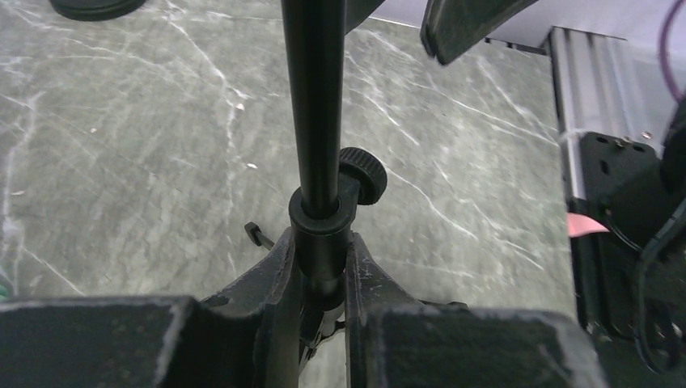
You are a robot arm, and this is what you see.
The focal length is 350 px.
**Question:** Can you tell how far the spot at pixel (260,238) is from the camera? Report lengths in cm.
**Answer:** 27.3 centimetres

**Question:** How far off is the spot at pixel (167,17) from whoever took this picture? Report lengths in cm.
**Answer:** 41.5 centimetres

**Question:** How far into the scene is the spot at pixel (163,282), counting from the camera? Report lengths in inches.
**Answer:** 9.9 inches

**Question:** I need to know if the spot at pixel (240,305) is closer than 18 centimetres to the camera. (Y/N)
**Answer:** Y

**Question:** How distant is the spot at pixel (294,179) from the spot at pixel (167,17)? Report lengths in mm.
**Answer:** 282 millimetres

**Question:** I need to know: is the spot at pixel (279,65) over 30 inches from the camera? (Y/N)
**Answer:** N

